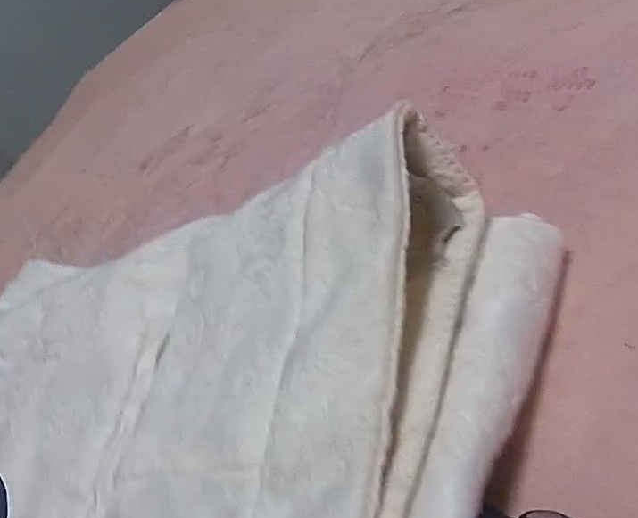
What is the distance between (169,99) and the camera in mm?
485

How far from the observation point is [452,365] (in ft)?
0.44

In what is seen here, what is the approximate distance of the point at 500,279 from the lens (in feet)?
0.48

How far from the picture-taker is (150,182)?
0.39 metres

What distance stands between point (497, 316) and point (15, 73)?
1.34 m

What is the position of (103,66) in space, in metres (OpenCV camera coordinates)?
(-0.283, -0.268, 0.842)

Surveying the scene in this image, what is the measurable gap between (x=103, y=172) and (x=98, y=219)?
0.258 ft

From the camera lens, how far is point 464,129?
0.21m

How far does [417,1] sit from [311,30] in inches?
3.37

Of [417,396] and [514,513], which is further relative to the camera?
[417,396]

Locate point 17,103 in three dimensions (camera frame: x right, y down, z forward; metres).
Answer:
(-0.600, -0.330, 1.225)

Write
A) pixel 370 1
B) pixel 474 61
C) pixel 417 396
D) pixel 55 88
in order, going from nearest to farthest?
pixel 417 396 → pixel 474 61 → pixel 370 1 → pixel 55 88

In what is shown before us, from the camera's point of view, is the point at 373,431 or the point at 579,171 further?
the point at 579,171

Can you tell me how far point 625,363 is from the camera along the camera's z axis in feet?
0.39

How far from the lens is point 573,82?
0.19 meters

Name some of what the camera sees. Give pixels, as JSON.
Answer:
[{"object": "pants", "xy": [215, 349]}]

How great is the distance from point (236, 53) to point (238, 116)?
11.2 cm

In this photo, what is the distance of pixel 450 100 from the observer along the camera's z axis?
0.744 feet
